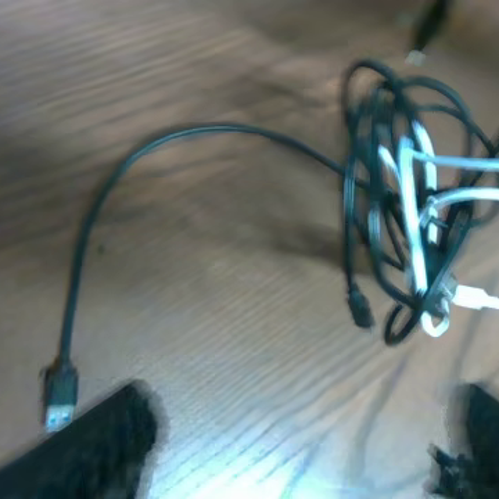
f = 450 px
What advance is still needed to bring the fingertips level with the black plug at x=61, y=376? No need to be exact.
~12cm
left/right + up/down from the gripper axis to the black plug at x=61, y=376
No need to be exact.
Left by 13cm, then down by 10cm
